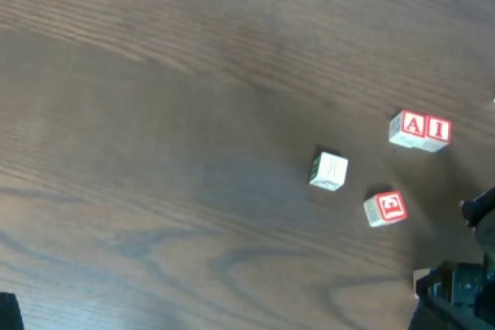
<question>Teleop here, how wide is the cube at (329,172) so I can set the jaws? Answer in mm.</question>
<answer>Looks like 35 millimetres.</answer>
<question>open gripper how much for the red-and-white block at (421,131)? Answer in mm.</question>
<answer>40 millimetres or so.</answer>
